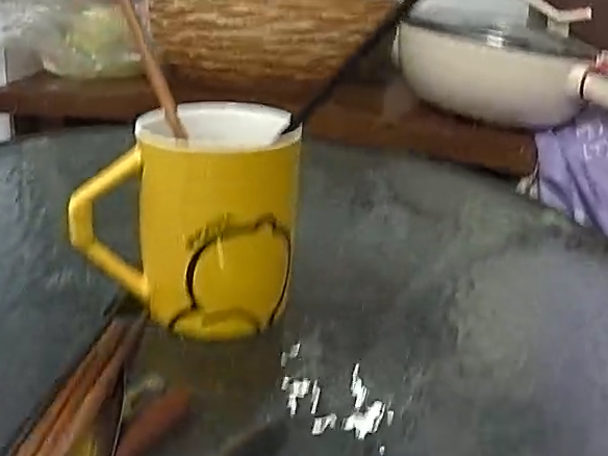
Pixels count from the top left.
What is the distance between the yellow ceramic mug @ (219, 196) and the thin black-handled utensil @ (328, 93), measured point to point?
Just about 75 mm.
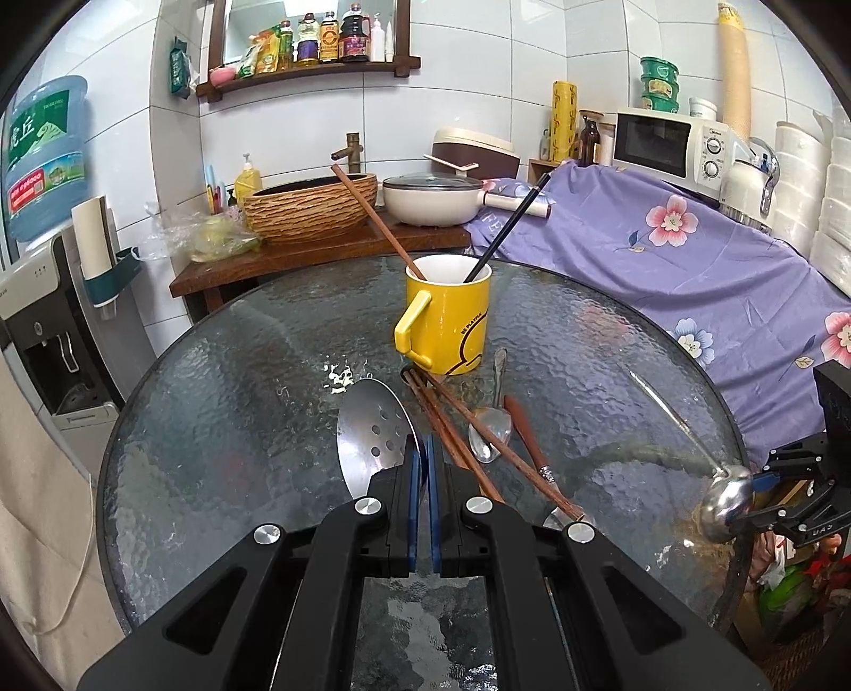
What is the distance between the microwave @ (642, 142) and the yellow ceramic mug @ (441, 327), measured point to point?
Just about 1039 mm.
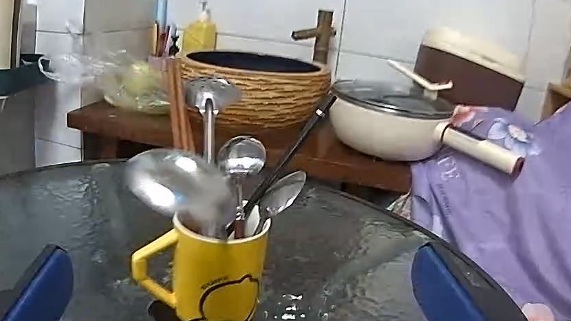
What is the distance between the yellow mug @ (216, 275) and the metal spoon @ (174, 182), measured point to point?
Just about 149 mm.
